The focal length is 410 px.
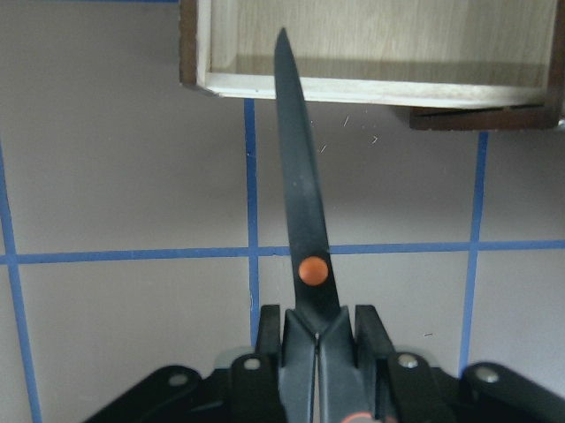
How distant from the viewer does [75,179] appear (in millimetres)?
394

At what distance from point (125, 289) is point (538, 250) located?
0.439 metres

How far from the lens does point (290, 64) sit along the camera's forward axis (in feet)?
0.493

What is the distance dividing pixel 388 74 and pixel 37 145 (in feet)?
1.061

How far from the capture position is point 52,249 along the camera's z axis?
403mm

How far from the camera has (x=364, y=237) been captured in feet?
1.392

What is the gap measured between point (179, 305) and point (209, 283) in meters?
0.037

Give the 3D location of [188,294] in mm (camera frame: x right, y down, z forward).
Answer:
(-95, 84, 415)

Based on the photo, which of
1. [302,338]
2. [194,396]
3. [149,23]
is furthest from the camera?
[149,23]

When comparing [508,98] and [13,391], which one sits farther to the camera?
[13,391]

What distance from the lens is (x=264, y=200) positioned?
0.409m

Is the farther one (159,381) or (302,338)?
(302,338)

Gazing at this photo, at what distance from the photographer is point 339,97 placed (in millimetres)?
261

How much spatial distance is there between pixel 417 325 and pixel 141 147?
34.1cm

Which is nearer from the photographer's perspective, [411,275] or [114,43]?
[114,43]

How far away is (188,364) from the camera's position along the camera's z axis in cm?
43.0

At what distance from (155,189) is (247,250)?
0.355 ft

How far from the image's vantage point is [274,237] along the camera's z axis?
415 mm

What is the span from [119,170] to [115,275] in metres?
0.105

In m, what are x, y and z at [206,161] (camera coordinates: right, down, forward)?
(-0.074, -0.049, 0.400)

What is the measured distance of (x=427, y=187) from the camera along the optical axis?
1.385ft

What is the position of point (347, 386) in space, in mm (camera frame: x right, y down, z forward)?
(22, 59, 137)

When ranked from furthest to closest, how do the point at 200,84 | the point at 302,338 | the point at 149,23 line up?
1. the point at 149,23
2. the point at 200,84
3. the point at 302,338
